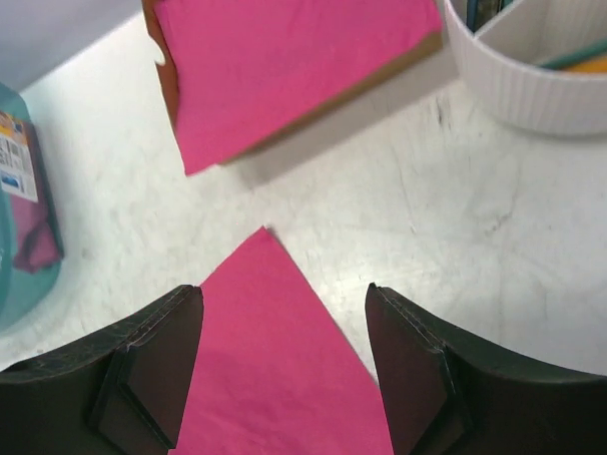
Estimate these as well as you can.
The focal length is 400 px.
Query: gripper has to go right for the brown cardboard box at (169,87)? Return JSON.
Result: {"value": false}
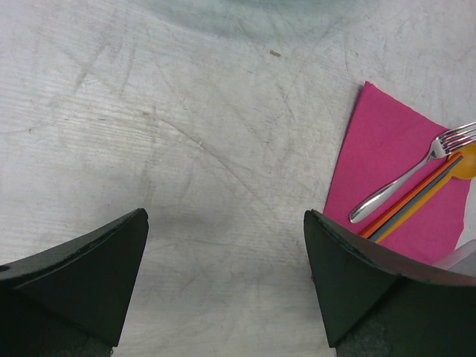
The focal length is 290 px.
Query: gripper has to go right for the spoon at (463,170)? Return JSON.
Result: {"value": true}
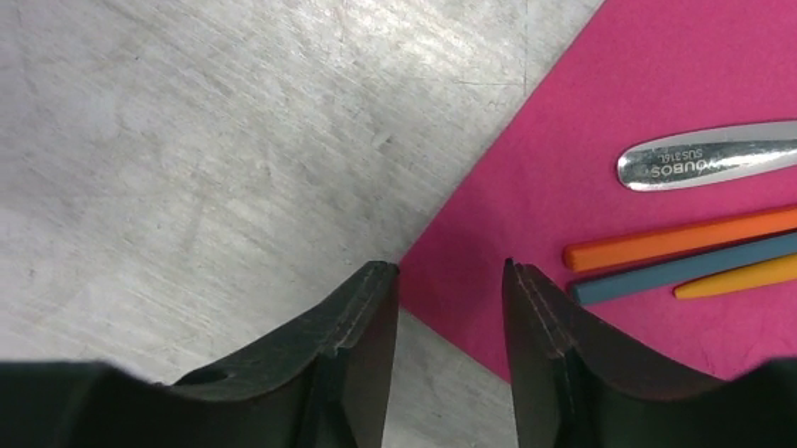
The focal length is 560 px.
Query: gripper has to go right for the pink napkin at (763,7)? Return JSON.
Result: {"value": true}
